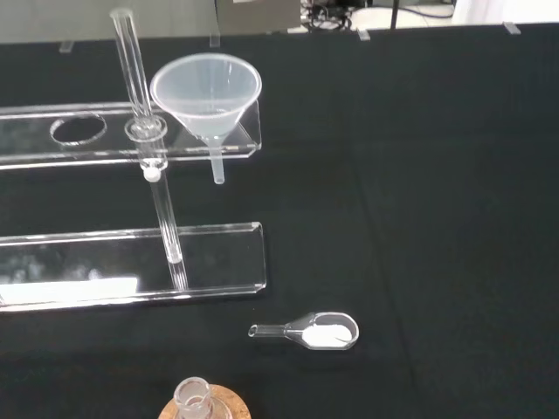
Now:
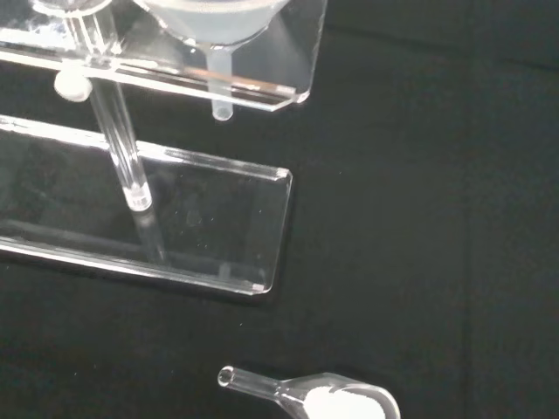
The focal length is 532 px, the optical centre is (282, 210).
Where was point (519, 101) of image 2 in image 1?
[385, 158]
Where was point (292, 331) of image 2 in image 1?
[284, 304]
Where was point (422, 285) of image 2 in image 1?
[354, 264]
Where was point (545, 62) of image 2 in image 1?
[395, 134]
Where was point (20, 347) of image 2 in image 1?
[126, 349]
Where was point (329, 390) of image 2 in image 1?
[314, 320]
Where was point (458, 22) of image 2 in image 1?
[337, 125]
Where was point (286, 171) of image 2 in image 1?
[258, 223]
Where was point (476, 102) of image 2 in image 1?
[360, 164]
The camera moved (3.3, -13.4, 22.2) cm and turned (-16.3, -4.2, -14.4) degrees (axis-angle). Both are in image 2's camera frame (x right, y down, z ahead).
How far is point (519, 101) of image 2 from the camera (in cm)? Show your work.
Match in image 1: (385, 158)
Lens distortion: small
Without the rotation = (385, 158) rotated by (16.3, 4.2, 14.4) degrees = (465, 31)
Parallax in y = 31 - 101 = -70 px
Pixels from centre = 31 - 210 = -179 px
Depth = (focal length * move down - pixels from centre * move ahead) / parallax = (532 * (-13.4) - (-179) * 22.2) / (-70) = (-7128.8 - (-3973.8)) / (-70) = -3155 / (-70) = 45.1 cm
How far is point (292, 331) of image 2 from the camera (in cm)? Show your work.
Match in image 1: (284, 304)
Lens distortion: small
Without the rotation = (284, 304) rotated by (16.3, 4.2, 14.4) degrees = (318, 155)
Parallax in y = 155 - 331 = -176 px
Pixels from centre = 155 - 210 = -55 px
Depth = (focal length * move down - pixels from centre * move ahead) / parallax = (532 * (-13.4) - (-55) * 22.2) / (-176) = (-7128.8 - (-1221)) / (-176) = -5907.8 / (-176) = 33.6 cm
